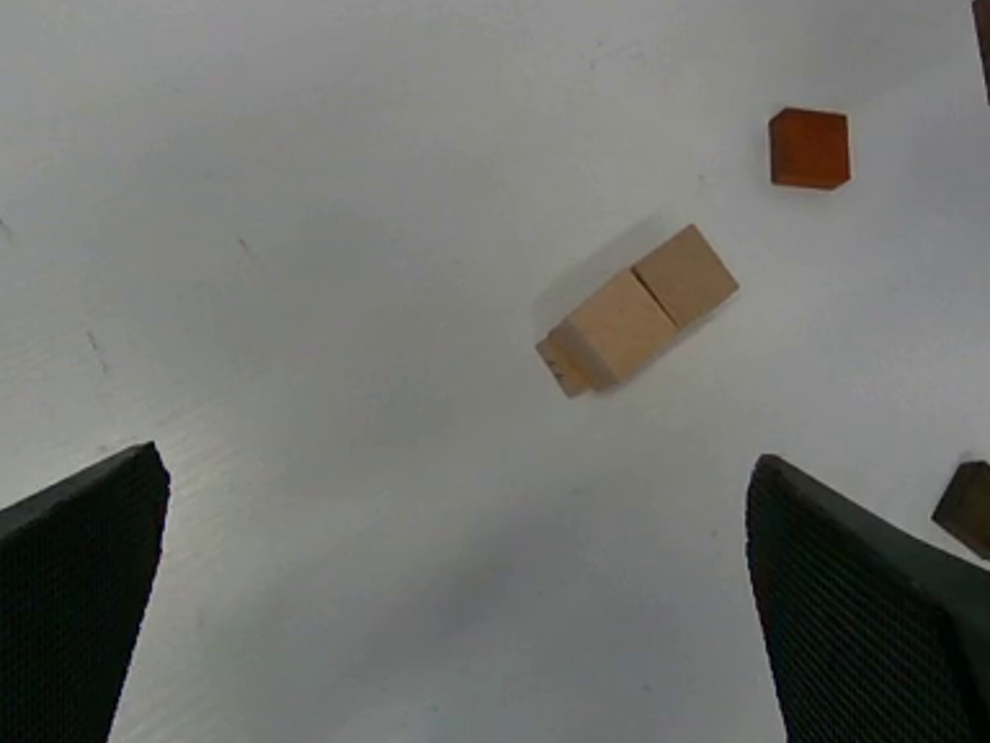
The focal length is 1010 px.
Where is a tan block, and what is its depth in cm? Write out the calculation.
Pixel: (684, 272)
Edge pixels: (662, 246), (710, 310)
Apparent span = √((710 − 662)² + (310 − 246)²) = 80 px
Actual span ≈ 2.9 cm
Distance = focal length × actual span / apparent span = 1010 × 2.9 / 80 = 36.6 cm
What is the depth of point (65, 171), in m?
0.370
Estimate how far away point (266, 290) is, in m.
0.377
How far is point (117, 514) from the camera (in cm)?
13.1
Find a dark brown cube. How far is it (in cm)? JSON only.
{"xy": [983, 509], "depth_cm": 40.5}
